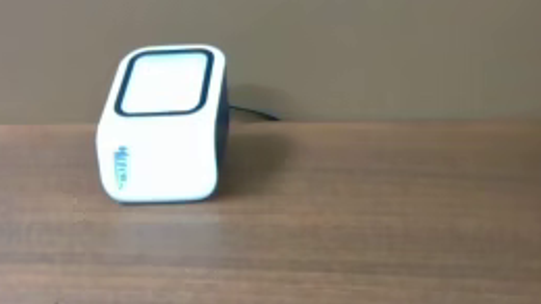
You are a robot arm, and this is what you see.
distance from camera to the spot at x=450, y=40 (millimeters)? The depth is 590 mm.
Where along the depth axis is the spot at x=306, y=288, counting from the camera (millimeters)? I'd estimate 421 mm.
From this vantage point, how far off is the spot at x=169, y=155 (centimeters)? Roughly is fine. Close to 51 cm.
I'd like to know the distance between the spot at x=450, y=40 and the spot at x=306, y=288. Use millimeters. They're about 286 mm apart.
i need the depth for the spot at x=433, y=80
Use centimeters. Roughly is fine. It's about 61 cm away.
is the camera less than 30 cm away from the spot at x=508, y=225 no
